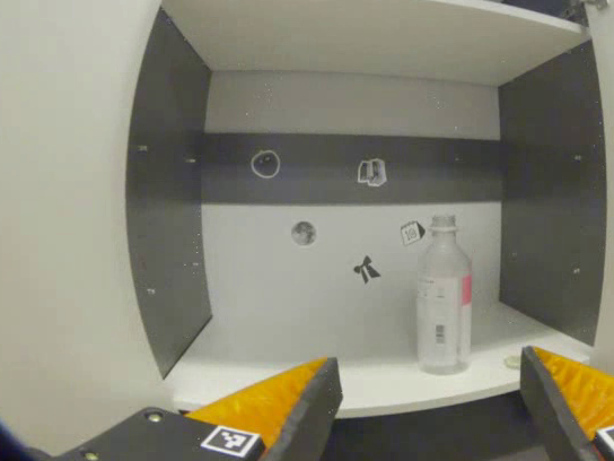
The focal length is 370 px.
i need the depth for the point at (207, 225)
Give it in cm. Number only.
56.9

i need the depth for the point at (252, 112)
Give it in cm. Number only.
55.0

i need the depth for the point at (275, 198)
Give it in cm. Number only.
56.5

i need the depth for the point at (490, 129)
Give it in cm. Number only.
55.4

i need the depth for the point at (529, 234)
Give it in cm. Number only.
48.1

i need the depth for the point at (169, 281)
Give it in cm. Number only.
42.4

